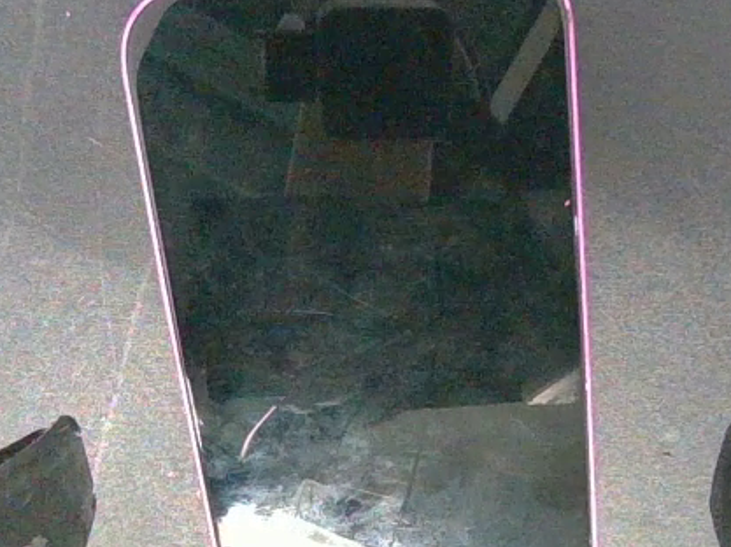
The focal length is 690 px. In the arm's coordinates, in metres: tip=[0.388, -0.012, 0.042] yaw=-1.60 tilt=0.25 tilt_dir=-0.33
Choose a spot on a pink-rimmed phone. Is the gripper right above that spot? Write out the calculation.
Pink-rimmed phone: at (358, 146)
Where the gripper would land: (389, 364)
Error right in the image ~ -0.005 m
Error up in the image ~ 0.041 m
Image right, in the arm's axes = (cos(yaw), sin(yaw)) = (cos(-1.60), sin(-1.60)) = (-0.029, -1.000)
Image up, in the arm's axes = (-sin(yaw), cos(yaw)) = (1.000, -0.029)
Move = error right * image right + error up * image up = -0.005 * (-0.029, -1.000) + 0.041 * (1.000, -0.029) = (0.041, 0.004) m
Goal = tip + move = (0.388, -0.012) + (0.041, 0.004) = (0.429, -0.008) m
Length of the move = sqrt(0.041**2 + 0.004**2) = 0.041 m
Lined up (within 0.02 m)? 0.041 >= 0.02, so no
